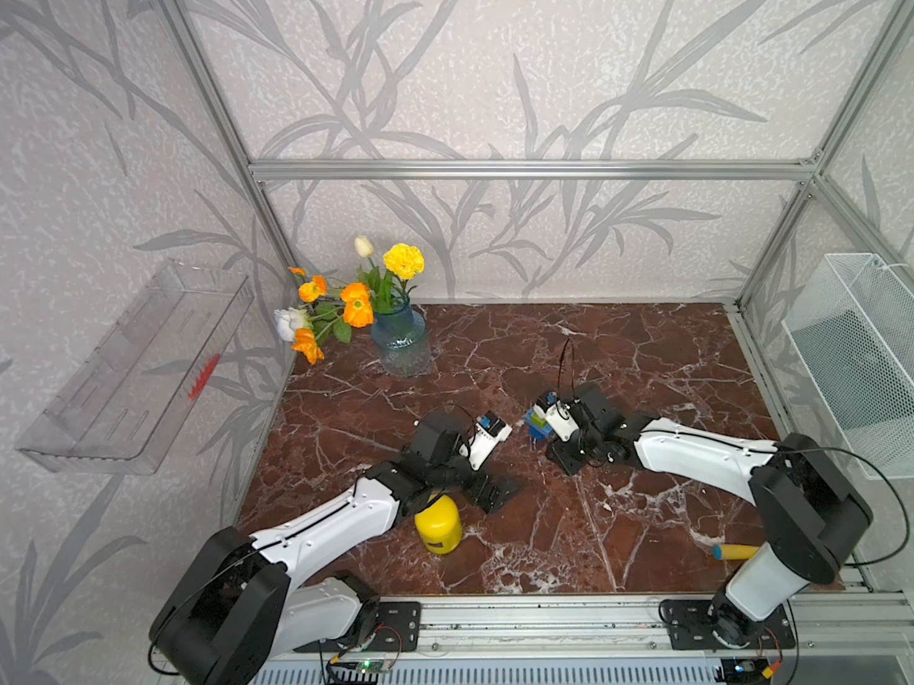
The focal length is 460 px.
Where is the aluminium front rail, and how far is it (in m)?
(496, 628), 0.764 m
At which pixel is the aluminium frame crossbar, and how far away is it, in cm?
(768, 170), 95.4 cm
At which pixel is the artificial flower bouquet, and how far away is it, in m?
(386, 288), 0.983 m
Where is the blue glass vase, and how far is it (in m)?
(402, 344), 0.994 m
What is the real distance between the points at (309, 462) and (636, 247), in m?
0.912
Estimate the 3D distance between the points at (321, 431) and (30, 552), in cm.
47.7
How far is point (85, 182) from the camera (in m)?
0.618
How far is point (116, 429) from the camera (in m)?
0.626
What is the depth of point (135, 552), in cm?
69.9
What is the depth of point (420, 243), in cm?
113.4
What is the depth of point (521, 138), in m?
0.937
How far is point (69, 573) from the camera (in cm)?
59.9
